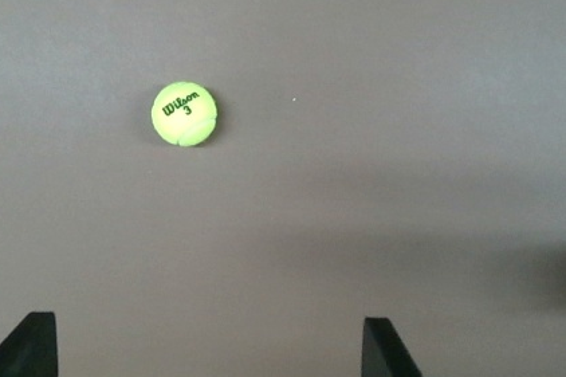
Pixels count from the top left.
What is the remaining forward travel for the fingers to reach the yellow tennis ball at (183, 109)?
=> 37.4 centimetres
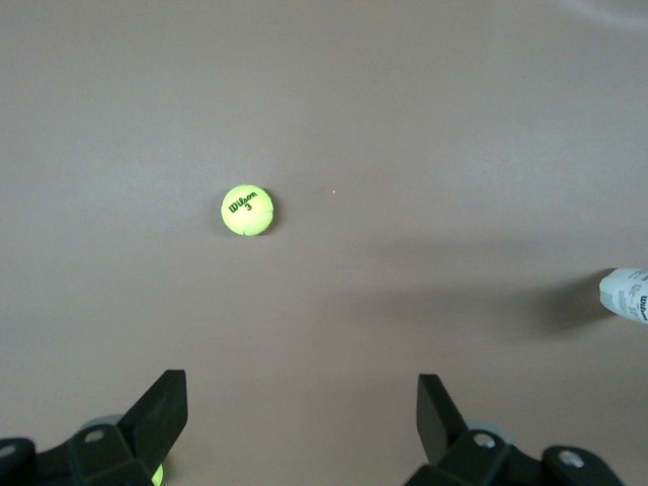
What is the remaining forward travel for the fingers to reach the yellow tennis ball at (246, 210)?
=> 35.1 centimetres
